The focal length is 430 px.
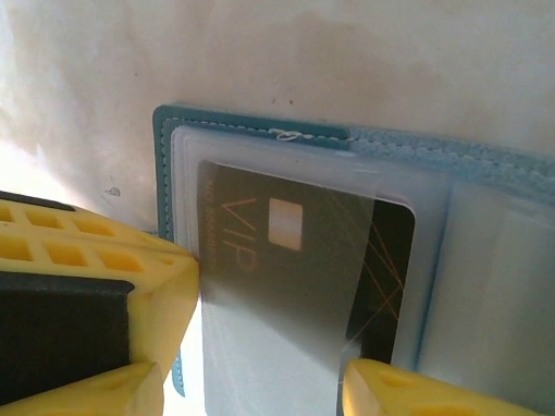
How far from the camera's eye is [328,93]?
3.73 inches

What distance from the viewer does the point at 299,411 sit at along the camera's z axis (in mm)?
118

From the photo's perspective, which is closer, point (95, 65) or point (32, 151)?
point (95, 65)

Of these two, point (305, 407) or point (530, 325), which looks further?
point (305, 407)

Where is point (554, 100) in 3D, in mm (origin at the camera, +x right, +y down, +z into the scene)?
(46, -18, 75)

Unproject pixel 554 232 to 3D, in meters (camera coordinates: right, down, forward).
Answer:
(0.049, 0.004, 0.078)

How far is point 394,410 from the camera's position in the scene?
68 millimetres

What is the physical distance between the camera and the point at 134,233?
4.47 inches

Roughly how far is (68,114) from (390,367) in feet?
0.428

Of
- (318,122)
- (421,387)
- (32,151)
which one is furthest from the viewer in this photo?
(32,151)

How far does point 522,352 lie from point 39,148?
16.9 centimetres

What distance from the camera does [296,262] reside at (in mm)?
104

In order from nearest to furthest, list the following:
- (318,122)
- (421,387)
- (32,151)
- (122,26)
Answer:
(421,387) → (318,122) → (122,26) → (32,151)

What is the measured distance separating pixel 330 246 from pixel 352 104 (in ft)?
0.104

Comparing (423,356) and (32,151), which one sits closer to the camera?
(423,356)

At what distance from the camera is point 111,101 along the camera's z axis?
132 millimetres

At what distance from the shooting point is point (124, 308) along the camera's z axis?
7.9 cm

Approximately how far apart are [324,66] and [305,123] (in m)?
0.013

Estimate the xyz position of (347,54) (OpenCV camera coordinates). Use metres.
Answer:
(0.014, -0.032, 0.090)

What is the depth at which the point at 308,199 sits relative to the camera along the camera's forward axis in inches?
3.90

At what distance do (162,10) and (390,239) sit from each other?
0.082 m

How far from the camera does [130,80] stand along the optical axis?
0.125 meters

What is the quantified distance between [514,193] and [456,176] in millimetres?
10
